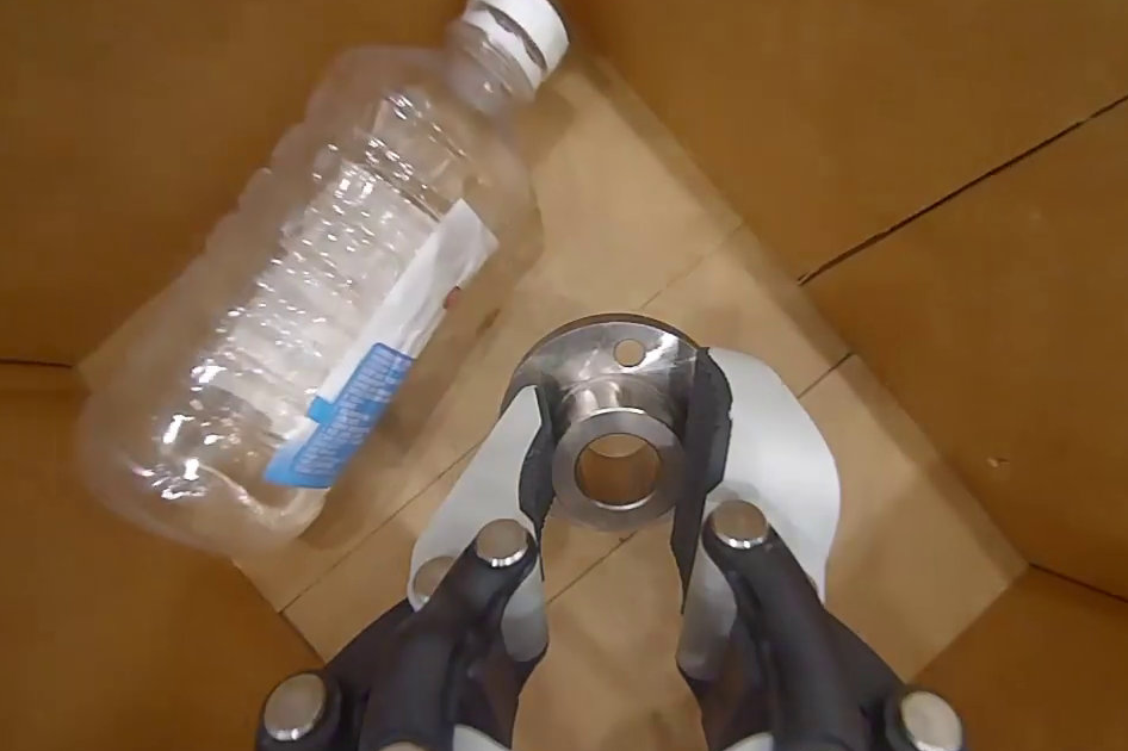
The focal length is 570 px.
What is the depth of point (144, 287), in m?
0.194
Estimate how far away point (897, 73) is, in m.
0.105
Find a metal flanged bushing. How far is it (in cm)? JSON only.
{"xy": [613, 377], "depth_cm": 12.9}
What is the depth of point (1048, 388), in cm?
13.3
